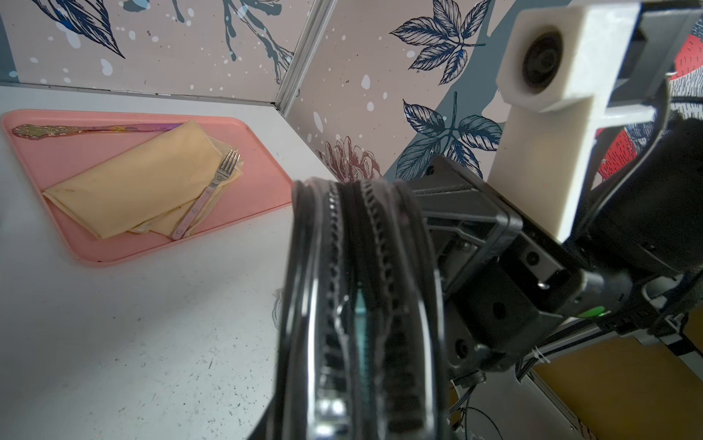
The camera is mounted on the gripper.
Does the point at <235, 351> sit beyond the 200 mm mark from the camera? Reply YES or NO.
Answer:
YES.
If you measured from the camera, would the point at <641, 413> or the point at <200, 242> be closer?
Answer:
I'd say the point at <200, 242>.
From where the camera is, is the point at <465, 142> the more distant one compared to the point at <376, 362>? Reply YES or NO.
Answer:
YES.
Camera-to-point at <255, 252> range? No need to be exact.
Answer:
Depth: 434 mm.
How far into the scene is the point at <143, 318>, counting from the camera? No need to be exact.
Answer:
It's roughly 294 mm from the lens.
